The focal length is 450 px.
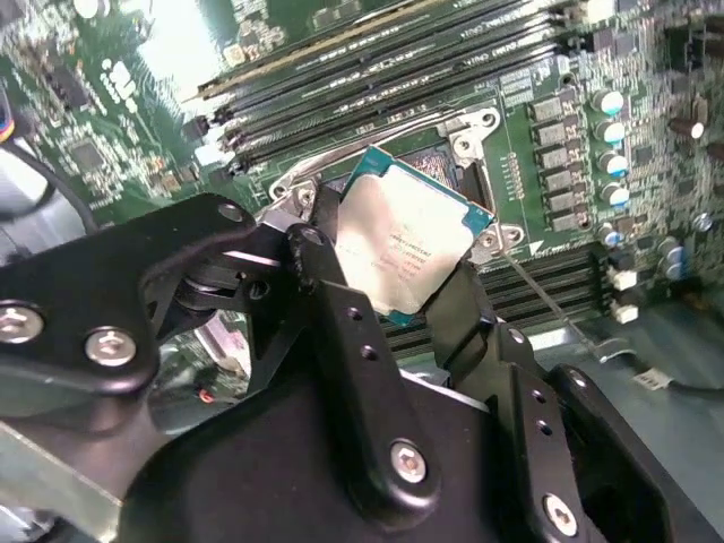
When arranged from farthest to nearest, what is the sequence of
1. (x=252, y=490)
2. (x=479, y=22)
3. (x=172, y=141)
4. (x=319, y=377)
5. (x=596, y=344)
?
(x=596, y=344) > (x=172, y=141) > (x=479, y=22) > (x=319, y=377) > (x=252, y=490)

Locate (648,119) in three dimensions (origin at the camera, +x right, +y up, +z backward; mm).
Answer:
(118, 61, -181)

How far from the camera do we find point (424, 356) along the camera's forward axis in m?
0.249

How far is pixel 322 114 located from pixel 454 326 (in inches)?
4.07

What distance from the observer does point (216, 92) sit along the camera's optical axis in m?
0.174

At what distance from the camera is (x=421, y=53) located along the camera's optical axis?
17.1 centimetres

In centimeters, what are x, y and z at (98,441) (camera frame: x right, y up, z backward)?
(-3.4, -2.2, -5.8)

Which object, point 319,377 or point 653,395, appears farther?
point 653,395

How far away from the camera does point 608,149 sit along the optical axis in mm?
188

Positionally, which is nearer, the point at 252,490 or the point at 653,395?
the point at 252,490

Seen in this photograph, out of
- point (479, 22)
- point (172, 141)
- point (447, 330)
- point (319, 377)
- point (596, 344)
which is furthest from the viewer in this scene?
point (596, 344)

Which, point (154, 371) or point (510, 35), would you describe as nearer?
point (154, 371)

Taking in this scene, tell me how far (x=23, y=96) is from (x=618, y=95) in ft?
0.788

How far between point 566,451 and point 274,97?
6.26 inches

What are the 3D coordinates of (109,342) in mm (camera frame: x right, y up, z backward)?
(-34, -10, -61)

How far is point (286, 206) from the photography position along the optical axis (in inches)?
7.64

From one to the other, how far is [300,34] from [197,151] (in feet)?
0.197

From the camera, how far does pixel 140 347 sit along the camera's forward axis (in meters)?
0.062

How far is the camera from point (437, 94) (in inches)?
7.02

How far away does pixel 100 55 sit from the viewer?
6.93 inches

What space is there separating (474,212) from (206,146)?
0.107 meters

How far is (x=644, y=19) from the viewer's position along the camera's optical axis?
0.535 ft

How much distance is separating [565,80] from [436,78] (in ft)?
0.167
